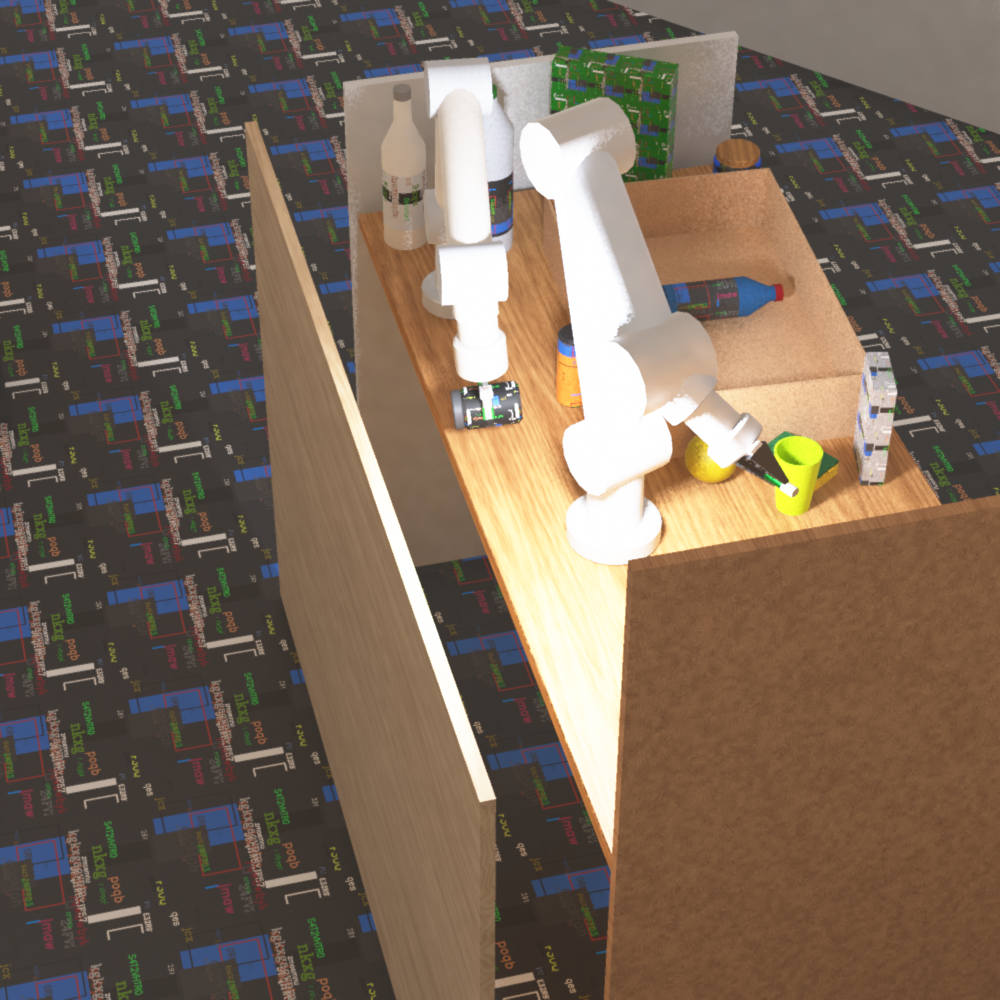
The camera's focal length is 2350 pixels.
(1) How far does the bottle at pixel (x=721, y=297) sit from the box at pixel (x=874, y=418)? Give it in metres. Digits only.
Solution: 0.46
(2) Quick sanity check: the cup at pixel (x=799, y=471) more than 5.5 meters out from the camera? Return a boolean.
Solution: false
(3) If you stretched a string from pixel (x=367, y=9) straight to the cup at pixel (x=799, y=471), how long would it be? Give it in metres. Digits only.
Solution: 3.43
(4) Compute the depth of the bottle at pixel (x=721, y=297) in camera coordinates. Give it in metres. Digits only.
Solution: 3.91
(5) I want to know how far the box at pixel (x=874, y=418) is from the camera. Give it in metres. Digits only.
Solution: 3.54
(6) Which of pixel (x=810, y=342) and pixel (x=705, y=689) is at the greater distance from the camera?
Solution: pixel (x=810, y=342)
